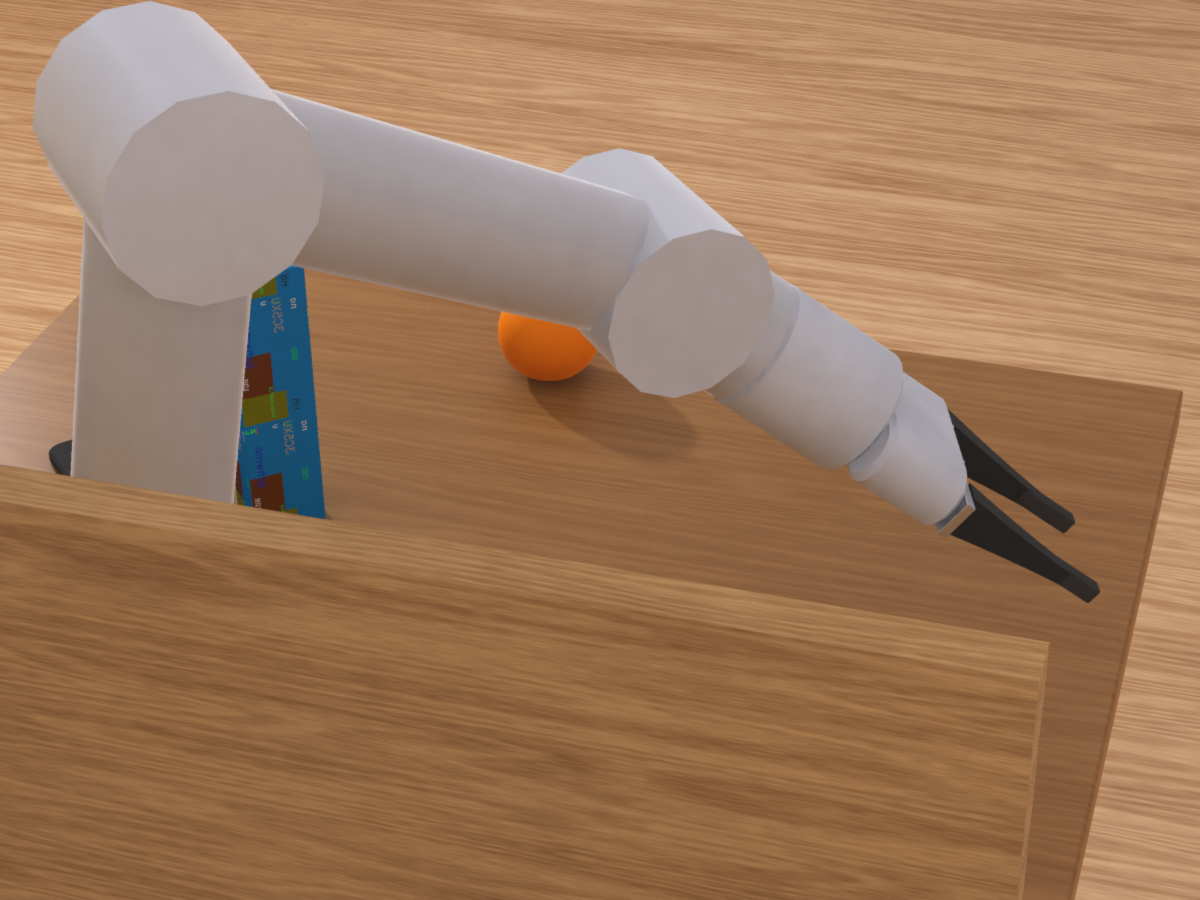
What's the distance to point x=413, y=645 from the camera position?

0.82 m

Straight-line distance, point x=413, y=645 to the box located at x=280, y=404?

0.76 m

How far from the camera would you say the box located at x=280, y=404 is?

1.56 m

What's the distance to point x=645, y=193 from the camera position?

1.28 m

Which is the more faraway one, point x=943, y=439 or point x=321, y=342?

Point x=321, y=342

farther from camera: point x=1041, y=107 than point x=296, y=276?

Yes

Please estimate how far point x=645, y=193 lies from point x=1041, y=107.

2.98 m

